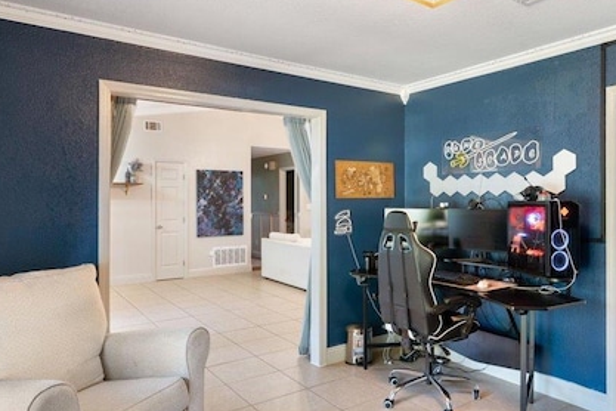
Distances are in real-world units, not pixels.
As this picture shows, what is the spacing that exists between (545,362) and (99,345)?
2.92m

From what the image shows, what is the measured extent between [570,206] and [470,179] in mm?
1070

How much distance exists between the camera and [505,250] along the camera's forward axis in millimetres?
3192

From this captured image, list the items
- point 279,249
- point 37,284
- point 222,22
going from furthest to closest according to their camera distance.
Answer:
point 279,249 → point 222,22 → point 37,284

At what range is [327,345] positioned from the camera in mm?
3946

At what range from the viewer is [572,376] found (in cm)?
298

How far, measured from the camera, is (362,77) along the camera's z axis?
13.4 feet

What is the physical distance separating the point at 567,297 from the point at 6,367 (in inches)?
118

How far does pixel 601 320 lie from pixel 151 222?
7.10 m

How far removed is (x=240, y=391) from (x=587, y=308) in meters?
2.55

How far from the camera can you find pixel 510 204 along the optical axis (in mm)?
3041

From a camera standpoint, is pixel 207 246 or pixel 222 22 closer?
pixel 222 22

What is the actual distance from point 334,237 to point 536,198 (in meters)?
1.71

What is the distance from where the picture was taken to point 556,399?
3.04 meters

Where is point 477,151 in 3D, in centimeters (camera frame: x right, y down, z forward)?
(145, -46, 369)

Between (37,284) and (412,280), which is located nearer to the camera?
(37,284)

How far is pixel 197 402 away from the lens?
2411mm

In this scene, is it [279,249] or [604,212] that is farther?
[279,249]

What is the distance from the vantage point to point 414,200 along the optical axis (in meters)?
4.37

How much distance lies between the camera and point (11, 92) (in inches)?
112

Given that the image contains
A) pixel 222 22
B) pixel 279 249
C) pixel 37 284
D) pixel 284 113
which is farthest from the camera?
pixel 279 249

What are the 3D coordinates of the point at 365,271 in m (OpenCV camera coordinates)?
(0.51, 0.56, 3.86)

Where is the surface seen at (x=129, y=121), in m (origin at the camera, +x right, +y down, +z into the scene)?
(-1.24, -0.59, 3.37)
